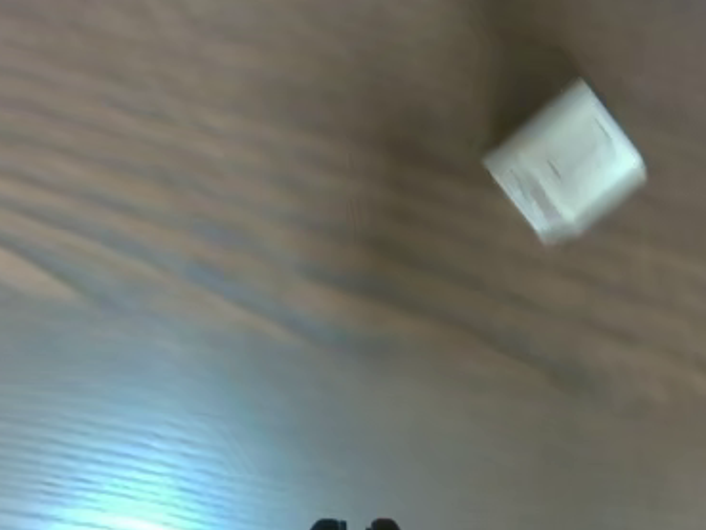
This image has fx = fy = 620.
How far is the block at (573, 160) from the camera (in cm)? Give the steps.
Physical size: about 3.7 cm
Edges: (516, 207), (616, 127)
Apparent size = sqrt((616 - 516)^2 + (207 - 127)^2) = 128 px
Distance = focal length * physical size / apparent size = 620 * 3.7 / 128 = 17.9 cm
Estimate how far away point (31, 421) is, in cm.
20.4
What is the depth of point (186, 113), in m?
0.205
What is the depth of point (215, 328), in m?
0.208
